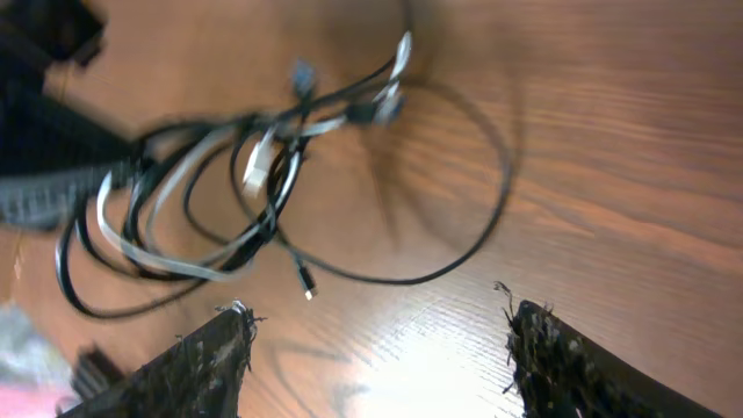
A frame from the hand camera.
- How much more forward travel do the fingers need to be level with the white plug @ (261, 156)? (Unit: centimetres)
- 11.1 cm.
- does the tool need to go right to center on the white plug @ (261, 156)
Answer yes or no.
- No.
